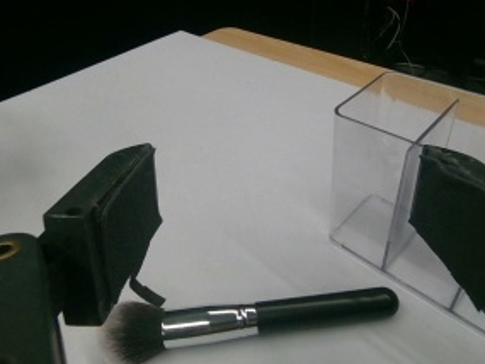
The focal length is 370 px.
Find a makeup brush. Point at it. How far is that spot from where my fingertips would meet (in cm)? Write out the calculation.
Where the fingertips would meet: pixel (285, 181), depth: about 11.2 cm
Makeup brush: pixel (145, 329), depth: about 19.7 cm
Ahead = object depth - fingertip depth = 19.7 - 11.2 = 8.5 cm
Right of the fingertips: about -6.8 cm
Down from the fingertips: about 8.4 cm
Distance = sqrt(ahead^2 + right^2 + down^2) = sqrt(8.5^2 + (-6.8)^2 + 8.4^2) = 13.7 cm
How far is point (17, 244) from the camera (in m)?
0.064
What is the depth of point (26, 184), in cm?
32.2
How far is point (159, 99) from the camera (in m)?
0.427
